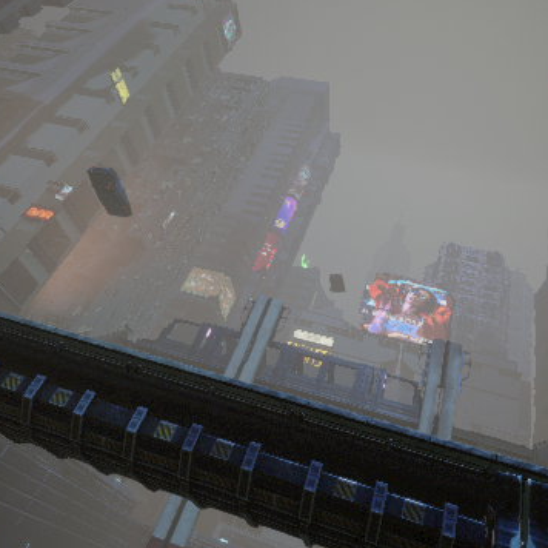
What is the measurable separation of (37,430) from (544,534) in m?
10.9

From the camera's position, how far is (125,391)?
12004mm

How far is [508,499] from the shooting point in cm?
972

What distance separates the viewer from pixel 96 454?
12.2 metres

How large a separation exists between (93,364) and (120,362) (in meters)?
0.77

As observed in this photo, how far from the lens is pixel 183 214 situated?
78.7 metres

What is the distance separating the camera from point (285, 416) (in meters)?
11.1

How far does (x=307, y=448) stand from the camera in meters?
10.8

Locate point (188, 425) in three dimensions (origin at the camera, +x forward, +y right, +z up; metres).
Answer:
(11.89, -1.83, -3.27)

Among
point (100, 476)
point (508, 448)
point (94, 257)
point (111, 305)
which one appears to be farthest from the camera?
point (94, 257)

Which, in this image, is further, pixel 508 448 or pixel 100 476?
pixel 100 476

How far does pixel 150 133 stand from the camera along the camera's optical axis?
69.5 m

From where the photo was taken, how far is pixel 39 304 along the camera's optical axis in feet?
236

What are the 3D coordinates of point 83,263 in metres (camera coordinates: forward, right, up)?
(74.98, -27.03, 2.14)

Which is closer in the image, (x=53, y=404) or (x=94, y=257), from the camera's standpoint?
(x=53, y=404)

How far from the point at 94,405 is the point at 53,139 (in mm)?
55520

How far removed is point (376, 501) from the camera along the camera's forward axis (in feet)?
32.8

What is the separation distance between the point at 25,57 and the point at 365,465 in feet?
266

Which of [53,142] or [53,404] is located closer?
[53,404]

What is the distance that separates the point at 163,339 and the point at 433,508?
110ft

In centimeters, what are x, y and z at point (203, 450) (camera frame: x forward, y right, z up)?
(1112, -138, -355)

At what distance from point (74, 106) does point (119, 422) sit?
199ft

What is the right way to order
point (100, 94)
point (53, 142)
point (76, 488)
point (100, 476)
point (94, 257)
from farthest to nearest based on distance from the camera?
1. point (94, 257)
2. point (100, 94)
3. point (53, 142)
4. point (100, 476)
5. point (76, 488)
